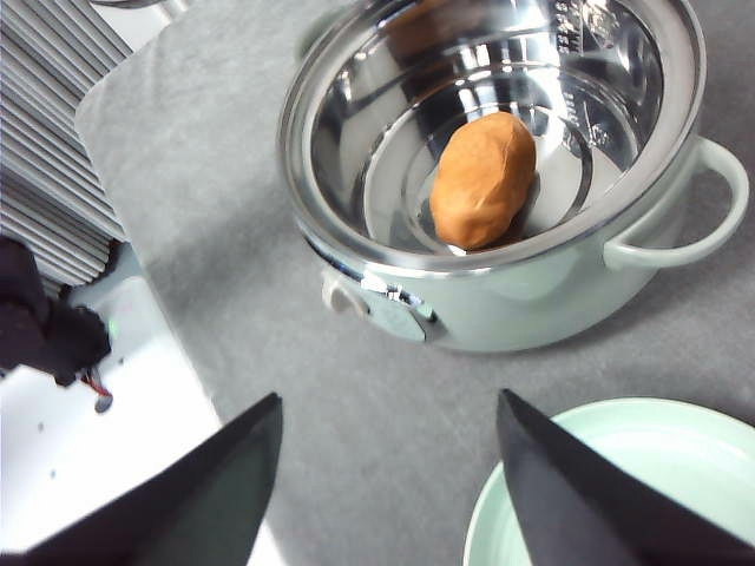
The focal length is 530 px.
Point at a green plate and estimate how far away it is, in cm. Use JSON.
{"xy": [684, 464], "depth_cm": 30.3}
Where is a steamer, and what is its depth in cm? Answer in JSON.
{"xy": [555, 293], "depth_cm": 27.7}
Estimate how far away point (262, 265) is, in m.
0.474
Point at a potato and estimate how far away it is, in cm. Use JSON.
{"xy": [481, 181], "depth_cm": 31.5}
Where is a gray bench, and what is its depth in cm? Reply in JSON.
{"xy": [235, 212], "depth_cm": 51.2}
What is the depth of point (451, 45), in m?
0.387
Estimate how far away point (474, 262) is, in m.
0.256
